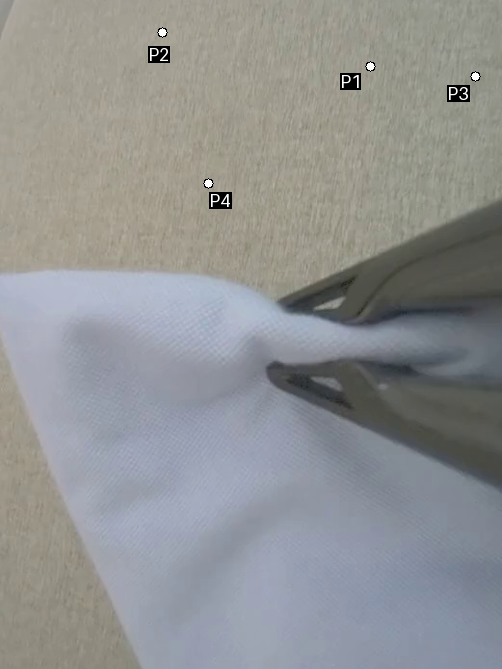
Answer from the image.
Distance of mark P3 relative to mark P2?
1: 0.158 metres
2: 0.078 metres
1
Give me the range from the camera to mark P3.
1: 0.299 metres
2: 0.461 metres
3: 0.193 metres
3
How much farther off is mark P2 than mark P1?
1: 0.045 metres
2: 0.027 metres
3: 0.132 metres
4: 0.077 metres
1
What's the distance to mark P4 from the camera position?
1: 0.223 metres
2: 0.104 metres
1
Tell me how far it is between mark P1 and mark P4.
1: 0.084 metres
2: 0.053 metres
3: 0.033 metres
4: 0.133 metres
1
